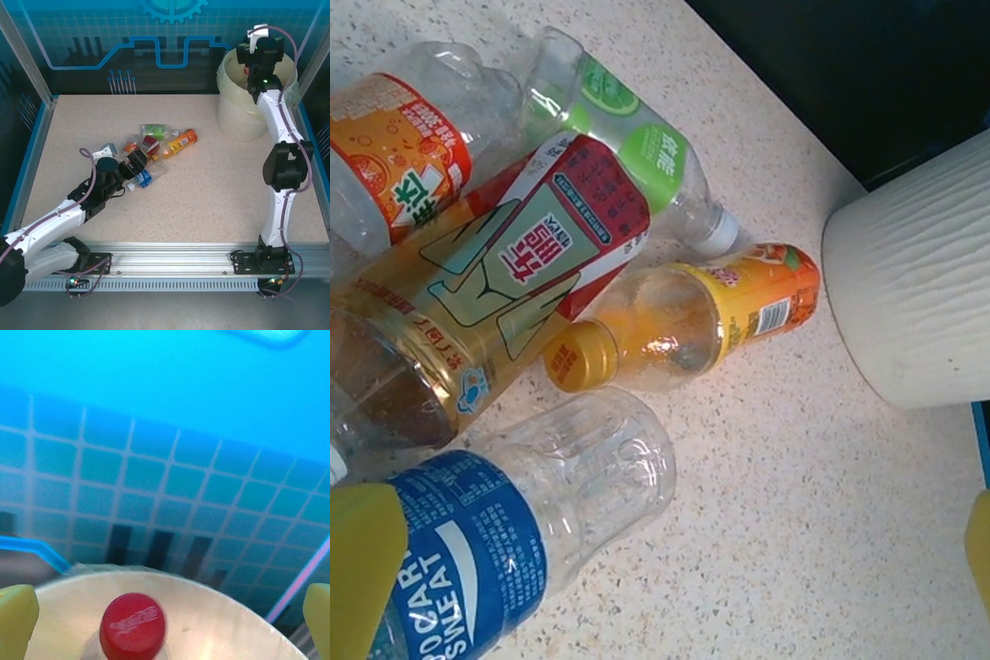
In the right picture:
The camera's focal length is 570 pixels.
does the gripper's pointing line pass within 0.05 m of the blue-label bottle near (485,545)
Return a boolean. False
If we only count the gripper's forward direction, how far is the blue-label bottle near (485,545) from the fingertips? 0.049 m.
